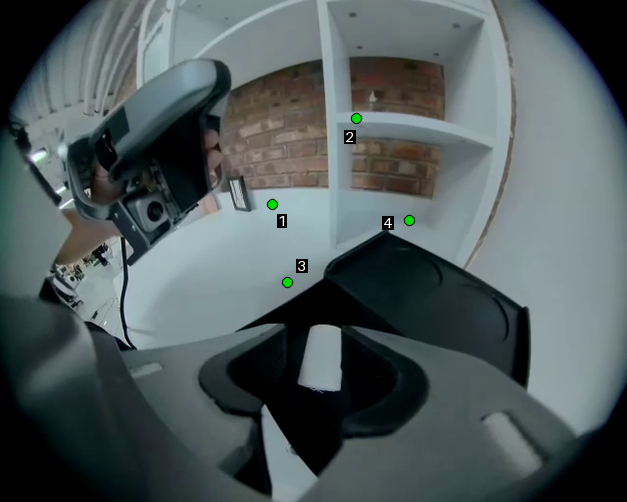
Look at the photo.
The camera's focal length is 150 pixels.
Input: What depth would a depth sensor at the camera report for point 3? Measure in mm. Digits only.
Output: 263
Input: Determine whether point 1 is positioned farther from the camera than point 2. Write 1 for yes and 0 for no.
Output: 1
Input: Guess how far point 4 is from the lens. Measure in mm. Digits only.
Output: 421
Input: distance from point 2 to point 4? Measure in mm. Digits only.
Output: 362
